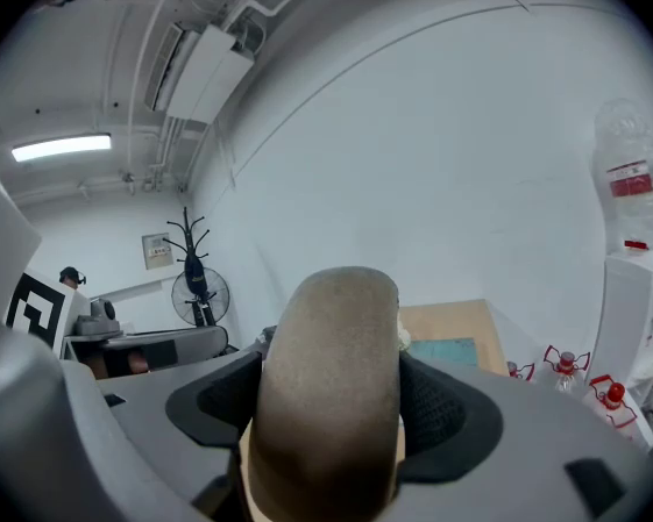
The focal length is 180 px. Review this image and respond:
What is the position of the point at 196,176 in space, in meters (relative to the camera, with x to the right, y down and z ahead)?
(-2.241, -1.481, 2.488)

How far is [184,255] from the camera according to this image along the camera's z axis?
2727 millimetres

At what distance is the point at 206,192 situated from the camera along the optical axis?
228.1 cm

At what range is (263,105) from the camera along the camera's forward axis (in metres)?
1.321

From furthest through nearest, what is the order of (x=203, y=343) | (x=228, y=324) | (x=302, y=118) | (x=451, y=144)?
(x=228, y=324) → (x=302, y=118) → (x=451, y=144) → (x=203, y=343)

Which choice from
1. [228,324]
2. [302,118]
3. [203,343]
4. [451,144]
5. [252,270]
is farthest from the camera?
[228,324]

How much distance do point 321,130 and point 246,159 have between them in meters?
0.963

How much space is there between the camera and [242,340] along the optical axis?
230.7cm

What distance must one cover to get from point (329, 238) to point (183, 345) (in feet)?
3.394

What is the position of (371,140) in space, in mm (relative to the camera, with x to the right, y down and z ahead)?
(248, -661, 850)

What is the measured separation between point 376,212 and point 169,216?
3.593 metres

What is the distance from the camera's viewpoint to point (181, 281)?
79.96 inches

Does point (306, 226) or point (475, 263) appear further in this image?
point (306, 226)

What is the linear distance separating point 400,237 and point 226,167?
1.994m

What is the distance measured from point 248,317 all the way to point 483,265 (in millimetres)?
2254

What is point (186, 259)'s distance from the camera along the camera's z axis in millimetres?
1084

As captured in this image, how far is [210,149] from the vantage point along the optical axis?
207.8cm

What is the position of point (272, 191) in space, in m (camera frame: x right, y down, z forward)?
(-0.437, -0.575, 1.372)

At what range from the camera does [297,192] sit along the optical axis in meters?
1.216

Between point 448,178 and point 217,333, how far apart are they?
0.952m

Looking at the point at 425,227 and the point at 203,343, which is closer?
the point at 203,343

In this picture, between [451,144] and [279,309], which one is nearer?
[451,144]

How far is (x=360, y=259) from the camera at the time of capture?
3.312 ft
